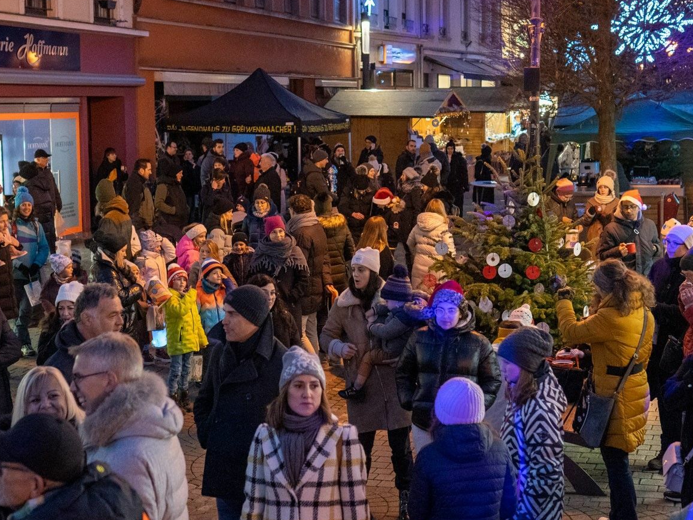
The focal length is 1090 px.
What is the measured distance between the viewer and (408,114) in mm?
26129

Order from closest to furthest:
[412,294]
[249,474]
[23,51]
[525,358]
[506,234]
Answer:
1. [249,474]
2. [525,358]
3. [412,294]
4. [506,234]
5. [23,51]

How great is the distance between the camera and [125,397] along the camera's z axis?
13.7 feet

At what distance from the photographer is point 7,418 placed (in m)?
6.86

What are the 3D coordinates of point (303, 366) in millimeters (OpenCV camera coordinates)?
(-181, 439, 4560)

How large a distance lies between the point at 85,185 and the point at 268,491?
16630 millimetres

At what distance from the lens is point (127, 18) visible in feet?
68.3

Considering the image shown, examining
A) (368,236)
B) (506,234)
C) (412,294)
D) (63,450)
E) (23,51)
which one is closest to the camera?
(63,450)

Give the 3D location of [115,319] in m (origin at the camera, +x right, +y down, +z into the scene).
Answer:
(-1.33, 0.34, 6.27)

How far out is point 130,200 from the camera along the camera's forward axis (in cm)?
1618

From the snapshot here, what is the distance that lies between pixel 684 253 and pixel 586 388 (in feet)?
4.50

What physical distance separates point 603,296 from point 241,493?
2.74 meters

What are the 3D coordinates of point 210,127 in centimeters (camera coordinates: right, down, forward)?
(-249, -244, 1979)

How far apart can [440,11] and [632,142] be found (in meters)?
18.0

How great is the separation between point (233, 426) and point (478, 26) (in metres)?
42.5

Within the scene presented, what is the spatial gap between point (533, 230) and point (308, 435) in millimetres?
4483

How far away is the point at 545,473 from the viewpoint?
530cm

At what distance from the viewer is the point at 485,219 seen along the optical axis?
9.20m

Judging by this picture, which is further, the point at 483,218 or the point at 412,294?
the point at 483,218

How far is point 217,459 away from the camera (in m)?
5.47

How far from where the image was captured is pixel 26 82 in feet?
58.3

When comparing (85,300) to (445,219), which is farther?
(445,219)

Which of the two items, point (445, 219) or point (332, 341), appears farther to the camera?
point (445, 219)
